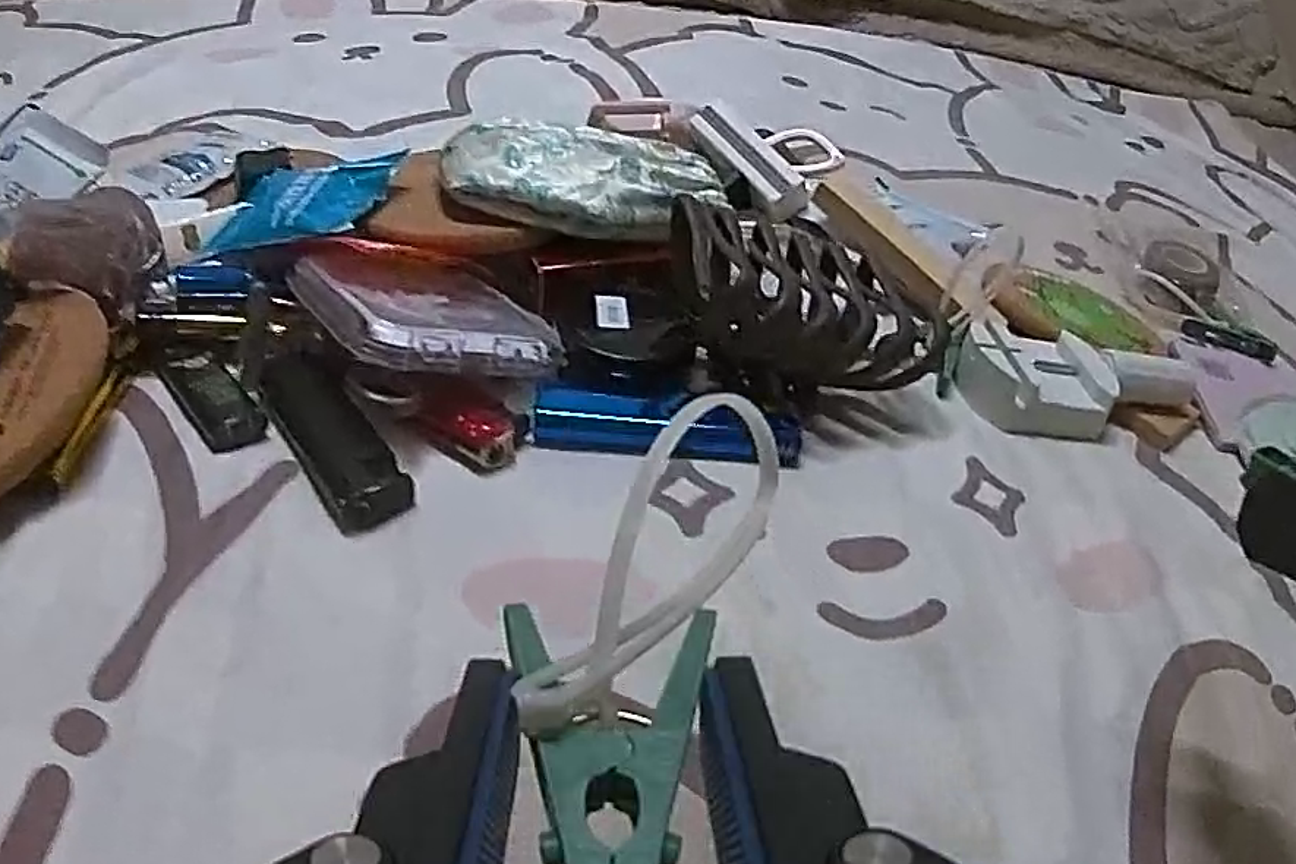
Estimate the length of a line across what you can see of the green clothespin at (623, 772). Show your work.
Physical size: about 1.8 cm
Edges: (533, 759), (678, 781)
Size in the image = sqrt((678 - 533)^2 + (781 - 759)^2) = 147 px
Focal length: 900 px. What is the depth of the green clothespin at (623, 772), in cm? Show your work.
Distance = focal length * physical size / size in the image = 900 * 1.8 / 147 = 11.0 cm
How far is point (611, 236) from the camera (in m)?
0.310
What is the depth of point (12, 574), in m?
0.203
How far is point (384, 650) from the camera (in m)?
0.204
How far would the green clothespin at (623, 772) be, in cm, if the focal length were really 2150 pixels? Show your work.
Distance = focal length * physical size / size in the image = 2150 * 1.8 / 147 = 26.3 cm
